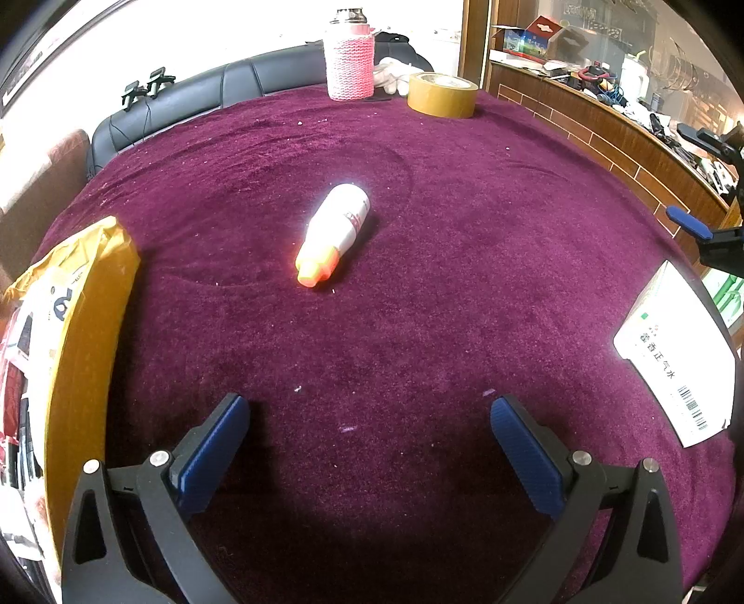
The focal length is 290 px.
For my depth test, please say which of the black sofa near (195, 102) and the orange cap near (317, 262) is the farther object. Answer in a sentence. The black sofa lies farther out.
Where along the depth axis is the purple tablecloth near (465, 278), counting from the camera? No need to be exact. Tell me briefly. 15 cm.
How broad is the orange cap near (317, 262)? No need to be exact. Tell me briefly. roughly 2 cm
